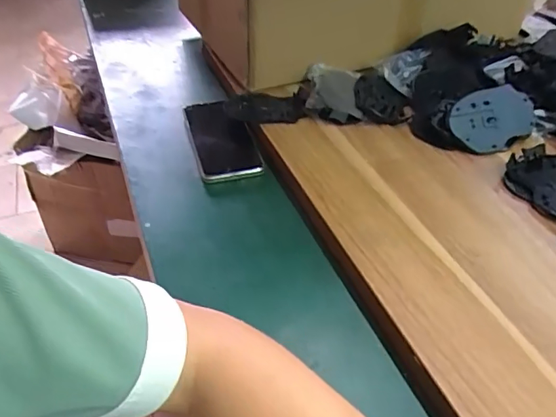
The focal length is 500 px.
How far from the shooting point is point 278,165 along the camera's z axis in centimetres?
59.5

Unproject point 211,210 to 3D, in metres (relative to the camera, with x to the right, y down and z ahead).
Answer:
(-0.074, 0.002, 0.558)

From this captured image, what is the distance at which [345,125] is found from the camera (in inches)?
25.64

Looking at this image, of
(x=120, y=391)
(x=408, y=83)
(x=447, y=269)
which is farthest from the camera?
(x=408, y=83)

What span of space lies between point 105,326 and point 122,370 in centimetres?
2.6

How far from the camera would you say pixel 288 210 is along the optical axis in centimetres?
56.4

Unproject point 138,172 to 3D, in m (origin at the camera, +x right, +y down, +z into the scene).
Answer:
(-0.173, -0.044, 0.612)

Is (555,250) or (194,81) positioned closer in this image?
(555,250)

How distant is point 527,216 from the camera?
547mm

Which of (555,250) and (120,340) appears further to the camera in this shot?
(555,250)

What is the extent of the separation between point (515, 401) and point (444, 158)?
0.307m

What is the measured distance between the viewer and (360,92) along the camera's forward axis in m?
0.687

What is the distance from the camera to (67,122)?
1.216 meters

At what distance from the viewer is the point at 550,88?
0.667 meters

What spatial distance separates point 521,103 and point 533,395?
394mm

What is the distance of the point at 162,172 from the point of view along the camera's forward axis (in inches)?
23.68

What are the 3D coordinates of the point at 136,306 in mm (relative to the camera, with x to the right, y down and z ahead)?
(-83, 57, 290)

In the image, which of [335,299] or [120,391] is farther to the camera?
[335,299]

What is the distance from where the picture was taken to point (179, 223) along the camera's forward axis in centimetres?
53.6

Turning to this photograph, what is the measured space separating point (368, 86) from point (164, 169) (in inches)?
12.27

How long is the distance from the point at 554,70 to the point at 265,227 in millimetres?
447

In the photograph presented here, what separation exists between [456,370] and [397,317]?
62mm

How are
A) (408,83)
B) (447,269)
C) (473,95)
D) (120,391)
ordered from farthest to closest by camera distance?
(408,83), (473,95), (447,269), (120,391)
